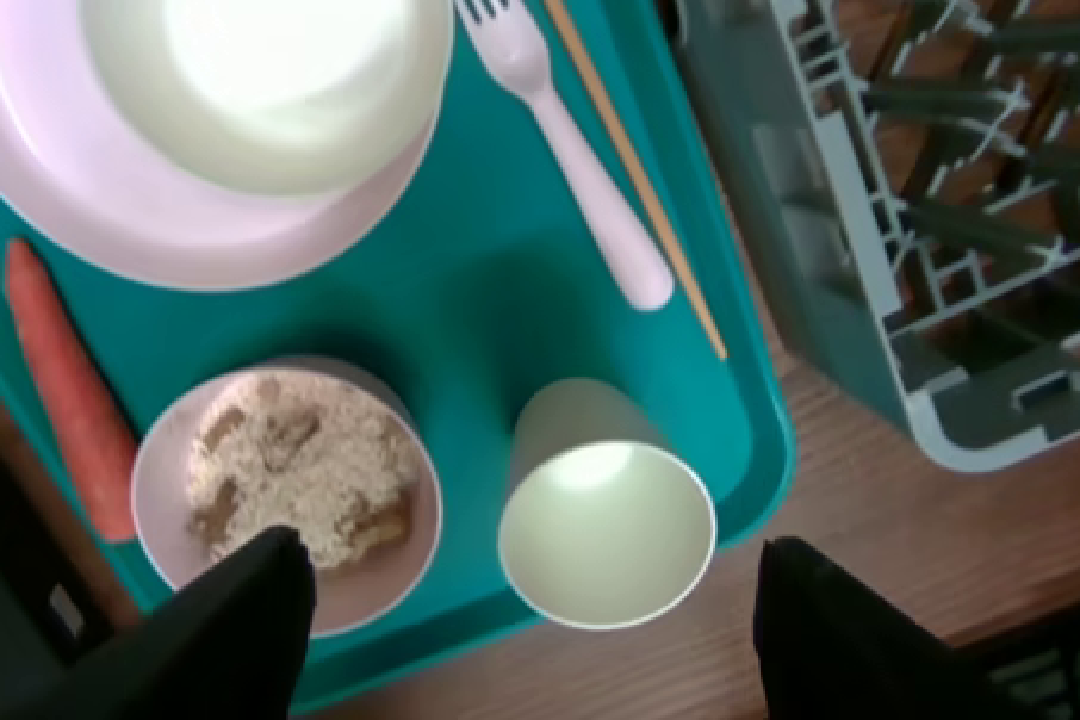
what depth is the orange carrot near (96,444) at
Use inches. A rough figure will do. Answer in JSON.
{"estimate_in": 12}
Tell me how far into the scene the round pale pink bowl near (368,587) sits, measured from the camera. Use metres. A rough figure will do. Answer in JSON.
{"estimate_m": 0.33}
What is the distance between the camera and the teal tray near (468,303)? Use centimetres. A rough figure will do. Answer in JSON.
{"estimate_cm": 33}
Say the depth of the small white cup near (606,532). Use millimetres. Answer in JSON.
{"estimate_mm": 300}
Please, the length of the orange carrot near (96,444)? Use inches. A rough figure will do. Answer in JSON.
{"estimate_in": 5}
